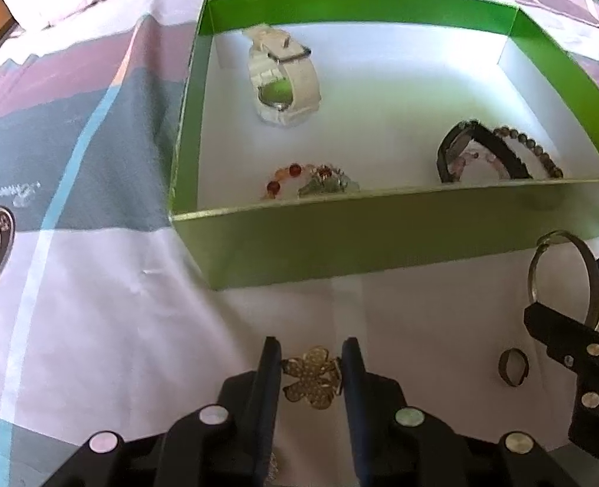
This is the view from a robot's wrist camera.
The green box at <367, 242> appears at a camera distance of 16 cm.
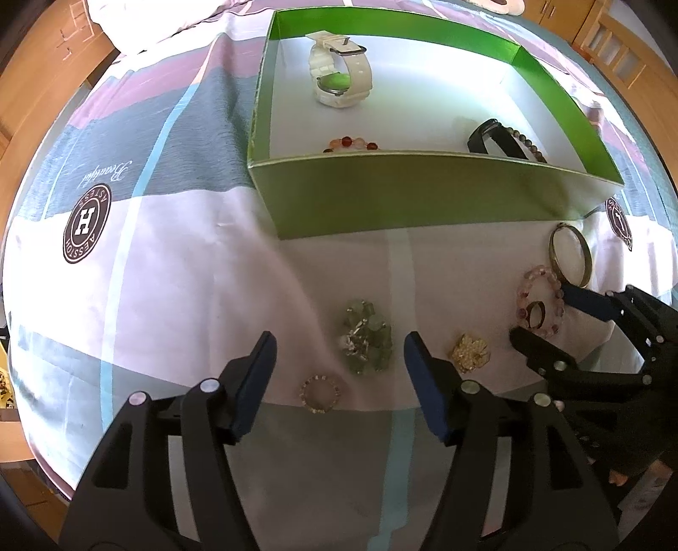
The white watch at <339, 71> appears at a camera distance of 18 cm.
